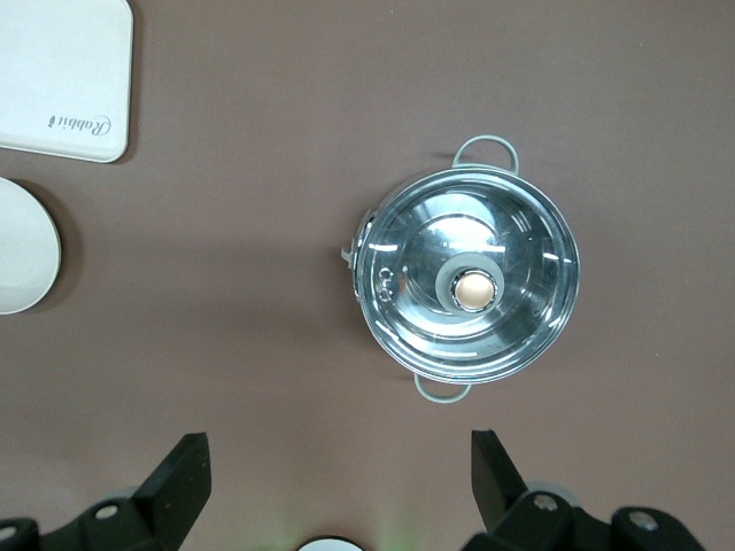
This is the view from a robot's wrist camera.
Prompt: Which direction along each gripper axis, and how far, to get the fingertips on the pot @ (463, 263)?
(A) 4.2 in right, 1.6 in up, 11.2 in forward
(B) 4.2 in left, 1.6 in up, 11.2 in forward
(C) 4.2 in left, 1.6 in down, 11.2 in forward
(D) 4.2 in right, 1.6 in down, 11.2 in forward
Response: A

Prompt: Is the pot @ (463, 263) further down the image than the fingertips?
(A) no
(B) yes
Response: A

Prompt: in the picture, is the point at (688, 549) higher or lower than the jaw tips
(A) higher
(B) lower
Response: B

